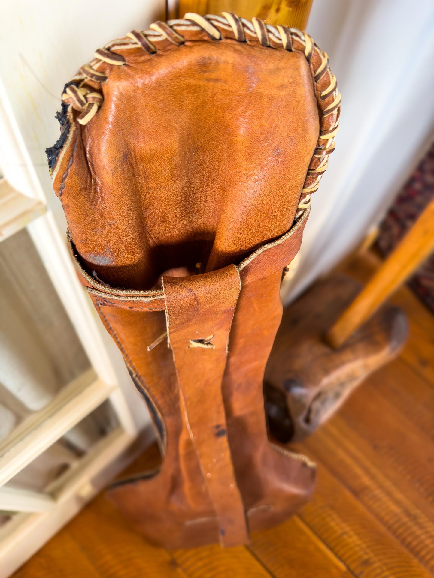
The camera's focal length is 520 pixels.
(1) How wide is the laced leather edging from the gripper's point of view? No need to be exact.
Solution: 0.20 meters.
